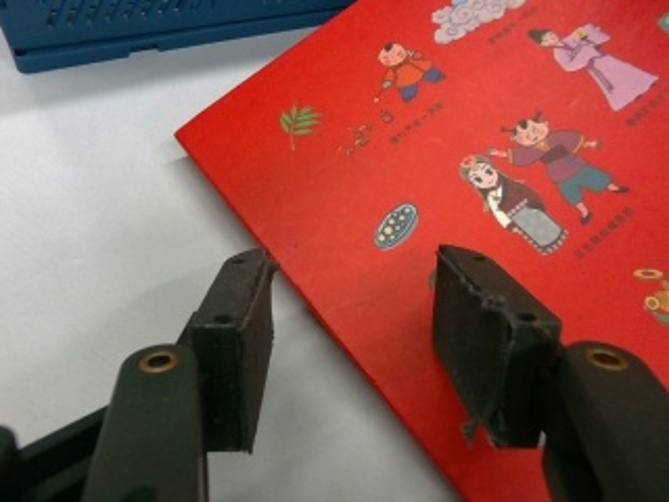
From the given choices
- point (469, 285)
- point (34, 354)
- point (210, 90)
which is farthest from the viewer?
point (210, 90)

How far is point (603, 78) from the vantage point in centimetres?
13.2

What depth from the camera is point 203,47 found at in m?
0.185

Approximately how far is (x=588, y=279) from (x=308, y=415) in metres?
0.072

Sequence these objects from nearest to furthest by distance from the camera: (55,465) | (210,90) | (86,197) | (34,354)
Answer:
(55,465), (34,354), (86,197), (210,90)

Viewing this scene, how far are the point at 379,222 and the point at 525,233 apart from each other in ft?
0.113

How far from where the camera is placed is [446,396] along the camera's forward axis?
3.74 inches

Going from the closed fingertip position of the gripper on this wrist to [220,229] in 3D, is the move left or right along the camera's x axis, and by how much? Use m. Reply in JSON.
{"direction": "left", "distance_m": 0.040}

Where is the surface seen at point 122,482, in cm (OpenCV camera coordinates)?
(-2.1, 2.3, 4.4)

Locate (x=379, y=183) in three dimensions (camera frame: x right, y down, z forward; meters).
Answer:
(0.012, -0.018, 0.119)

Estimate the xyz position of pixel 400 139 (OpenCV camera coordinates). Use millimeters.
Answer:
(18, -31, 126)

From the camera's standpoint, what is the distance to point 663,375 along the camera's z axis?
0.095 meters

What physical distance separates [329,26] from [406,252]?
88 millimetres

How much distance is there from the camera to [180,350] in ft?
0.218

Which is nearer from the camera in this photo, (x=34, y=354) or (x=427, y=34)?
(x=34, y=354)

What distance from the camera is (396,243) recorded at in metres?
0.110

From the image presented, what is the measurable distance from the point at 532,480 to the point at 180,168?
0.419ft

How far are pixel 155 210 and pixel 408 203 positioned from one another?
0.249 ft

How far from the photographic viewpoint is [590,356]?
0.216 feet

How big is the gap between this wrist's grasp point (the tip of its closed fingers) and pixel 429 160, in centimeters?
3.8

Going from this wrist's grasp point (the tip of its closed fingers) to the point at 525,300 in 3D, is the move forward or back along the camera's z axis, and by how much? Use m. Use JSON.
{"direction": "back", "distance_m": 0.038}

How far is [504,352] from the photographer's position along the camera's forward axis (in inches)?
2.78

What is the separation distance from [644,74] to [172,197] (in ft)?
0.486

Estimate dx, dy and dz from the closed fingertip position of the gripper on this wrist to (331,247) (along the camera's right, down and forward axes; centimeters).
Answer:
(-0.7, -0.8, 0.4)

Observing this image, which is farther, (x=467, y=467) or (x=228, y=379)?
(x=467, y=467)

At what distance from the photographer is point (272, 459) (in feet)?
0.341

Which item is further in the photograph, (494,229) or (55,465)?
(494,229)
